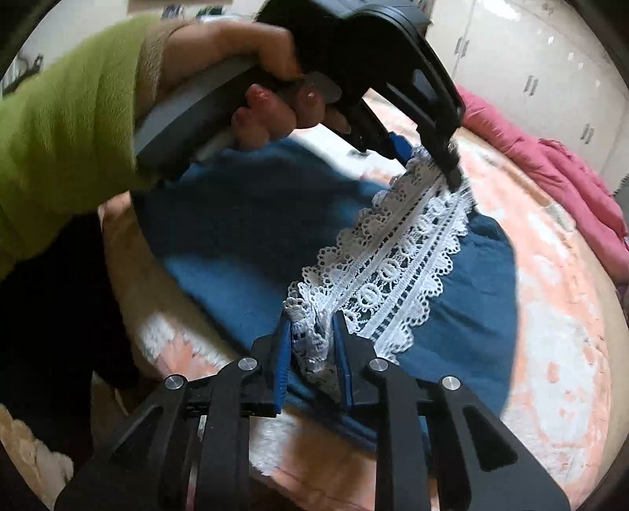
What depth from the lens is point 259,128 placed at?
0.340ft

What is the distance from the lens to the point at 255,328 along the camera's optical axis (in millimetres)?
134

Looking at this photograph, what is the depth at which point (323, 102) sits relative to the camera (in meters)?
0.108

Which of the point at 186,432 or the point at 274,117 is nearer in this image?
the point at 186,432

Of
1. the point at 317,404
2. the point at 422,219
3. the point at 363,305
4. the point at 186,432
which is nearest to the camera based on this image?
the point at 186,432

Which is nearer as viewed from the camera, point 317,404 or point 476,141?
point 317,404

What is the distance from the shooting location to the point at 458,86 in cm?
71.1

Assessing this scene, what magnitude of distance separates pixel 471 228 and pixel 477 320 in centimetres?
10.1

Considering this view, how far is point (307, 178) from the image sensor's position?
216 mm

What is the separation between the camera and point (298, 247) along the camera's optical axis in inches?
6.81

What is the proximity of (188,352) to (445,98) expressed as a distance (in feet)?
0.726

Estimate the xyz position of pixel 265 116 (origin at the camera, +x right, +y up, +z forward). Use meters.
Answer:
(-0.023, 0.069, 0.101)

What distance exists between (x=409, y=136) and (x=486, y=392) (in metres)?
0.475

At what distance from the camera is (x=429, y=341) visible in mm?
142

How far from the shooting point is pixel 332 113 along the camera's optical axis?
12.0 centimetres

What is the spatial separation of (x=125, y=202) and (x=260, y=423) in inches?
9.72

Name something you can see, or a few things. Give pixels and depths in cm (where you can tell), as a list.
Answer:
- blue pants (244, 220): 18.0 cm
- pink quilt (558, 169)
- white lace hem (397, 260)

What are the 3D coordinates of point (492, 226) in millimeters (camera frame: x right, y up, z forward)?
(192, 34, 203)
